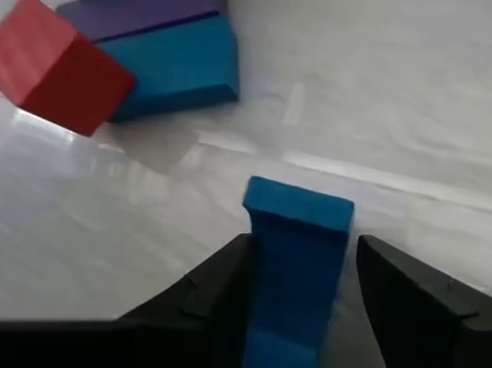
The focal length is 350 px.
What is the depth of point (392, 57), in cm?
12.7
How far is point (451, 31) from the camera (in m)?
0.124
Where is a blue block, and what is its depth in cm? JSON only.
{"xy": [181, 59], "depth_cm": 13.0}
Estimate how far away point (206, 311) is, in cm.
6.0
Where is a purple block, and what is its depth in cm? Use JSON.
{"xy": [106, 19], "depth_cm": 14.3}
